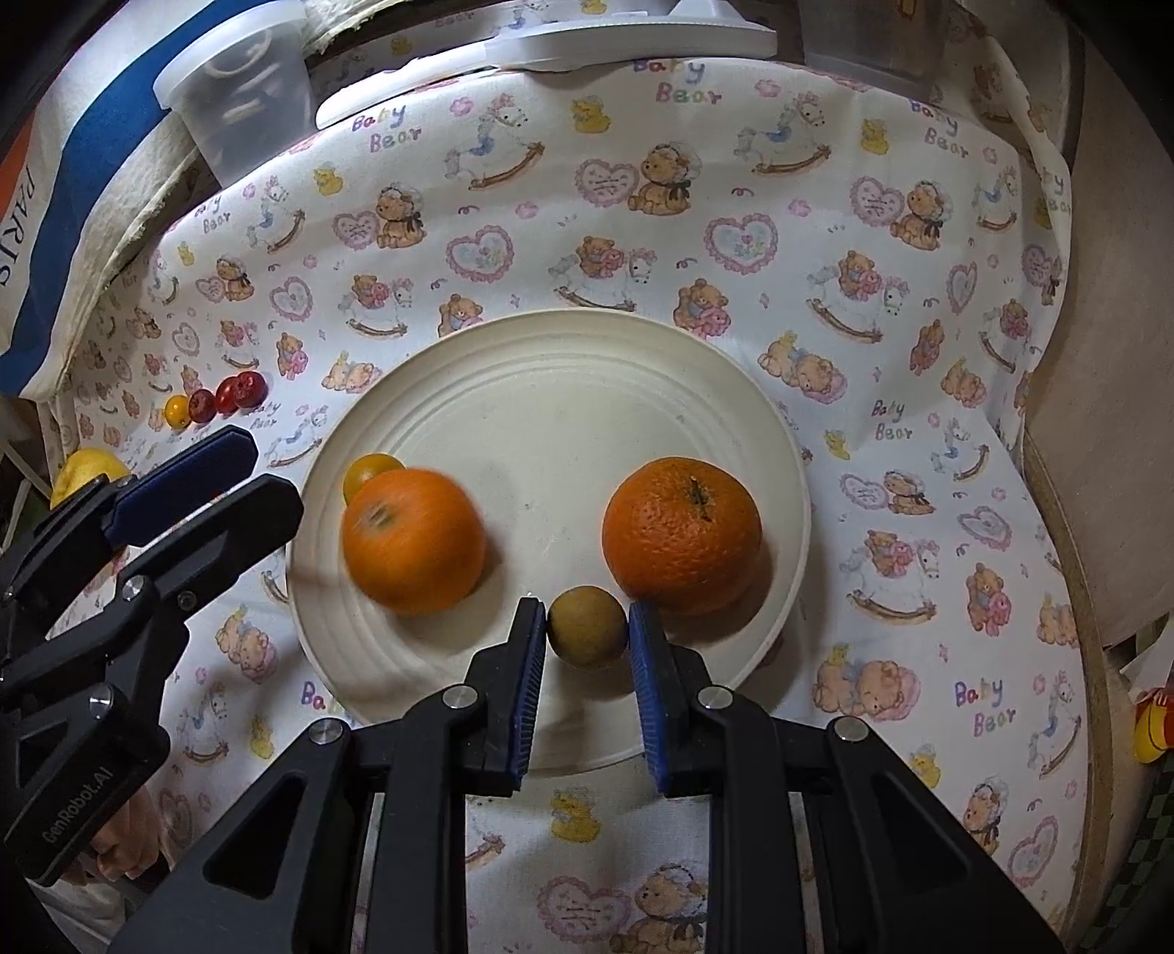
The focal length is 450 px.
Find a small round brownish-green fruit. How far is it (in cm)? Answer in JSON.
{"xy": [588, 628], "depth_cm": 12.0}
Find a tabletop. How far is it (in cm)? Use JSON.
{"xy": [918, 456], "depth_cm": 20.5}
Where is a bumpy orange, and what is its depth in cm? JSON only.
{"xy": [683, 533], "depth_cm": 11.9}
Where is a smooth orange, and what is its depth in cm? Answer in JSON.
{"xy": [413, 540], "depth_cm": 12.7}
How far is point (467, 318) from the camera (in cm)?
23.5
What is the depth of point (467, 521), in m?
0.140
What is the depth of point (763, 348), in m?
0.219
